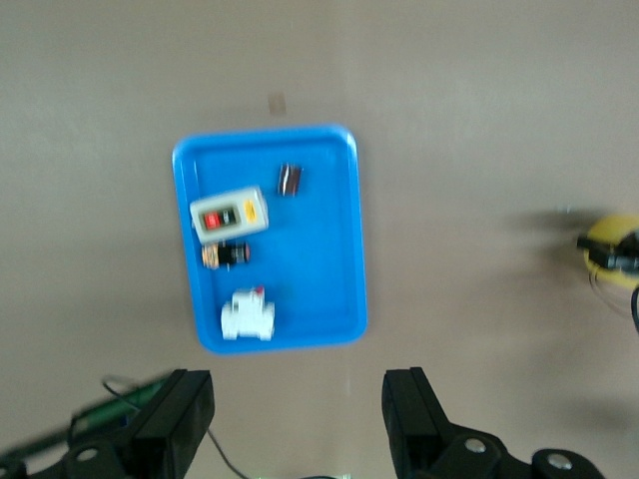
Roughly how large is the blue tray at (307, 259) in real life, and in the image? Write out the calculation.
Physical size ~ 32.8 cm
Opposite edges: (262, 131), (279, 349)
Size in pixels = sqrt((279 - 262)**2 + (349 - 131)**2) = 219 px
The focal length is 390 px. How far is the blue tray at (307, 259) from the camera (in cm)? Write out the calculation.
Depth = focal length * physical size / size in pixels = 390 * 32.8 / 219 = 58.4 cm
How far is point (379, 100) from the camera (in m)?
0.569
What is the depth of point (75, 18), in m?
0.529
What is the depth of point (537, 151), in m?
0.594
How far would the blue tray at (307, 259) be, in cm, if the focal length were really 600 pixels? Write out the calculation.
Depth = focal length * physical size / size in pixels = 600 * 32.8 / 219 = 89.9 cm
